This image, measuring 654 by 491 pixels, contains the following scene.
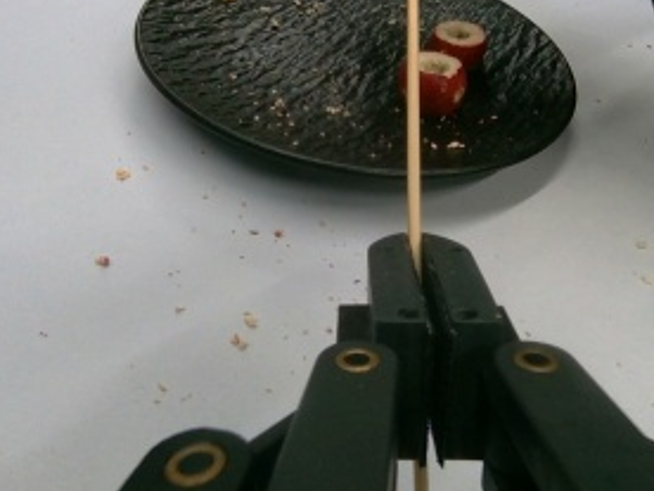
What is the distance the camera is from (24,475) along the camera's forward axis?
5.04 inches

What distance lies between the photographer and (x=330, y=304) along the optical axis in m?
0.170

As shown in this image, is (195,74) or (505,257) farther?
(195,74)

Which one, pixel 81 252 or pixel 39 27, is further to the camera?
pixel 39 27

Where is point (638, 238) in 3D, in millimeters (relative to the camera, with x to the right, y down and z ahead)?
(130, -3, 205)

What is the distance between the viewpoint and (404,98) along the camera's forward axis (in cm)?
23.8

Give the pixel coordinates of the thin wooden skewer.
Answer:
[413, 110]

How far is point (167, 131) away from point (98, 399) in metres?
0.119

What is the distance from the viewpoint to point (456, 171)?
187mm

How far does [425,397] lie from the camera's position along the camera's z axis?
0.080 meters

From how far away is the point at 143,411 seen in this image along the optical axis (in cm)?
14.1

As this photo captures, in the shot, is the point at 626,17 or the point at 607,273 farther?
the point at 626,17

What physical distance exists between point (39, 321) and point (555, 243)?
18.2cm

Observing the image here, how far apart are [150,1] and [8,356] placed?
0.175 m

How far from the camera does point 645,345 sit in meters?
0.169

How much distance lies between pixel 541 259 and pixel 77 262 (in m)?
0.164

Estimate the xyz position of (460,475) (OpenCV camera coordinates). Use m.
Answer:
(0.034, 0.059, 0.129)

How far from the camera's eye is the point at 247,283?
173 mm
